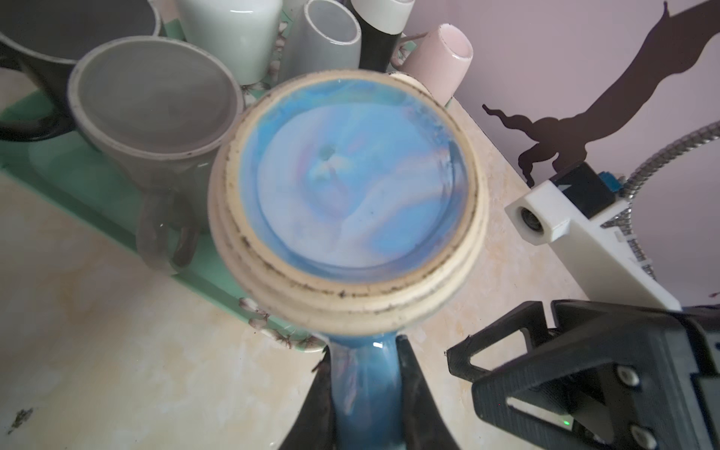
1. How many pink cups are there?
Just one.
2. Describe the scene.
A blue cup-like object with a cream rim is close to the camera, above a pale, marbled surface. Behind it, several mugs and cups stand on a green tray. On the right are black and white mechanical parts, a metal hose and a dark silhouette against a pale wall.
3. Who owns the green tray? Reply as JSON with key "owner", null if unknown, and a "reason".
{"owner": null, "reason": "The photo doesn't show who owns the tray."}
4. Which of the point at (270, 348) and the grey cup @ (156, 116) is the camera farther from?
the point at (270, 348)
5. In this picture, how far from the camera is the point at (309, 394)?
63 mm
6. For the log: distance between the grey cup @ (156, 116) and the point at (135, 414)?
187 mm
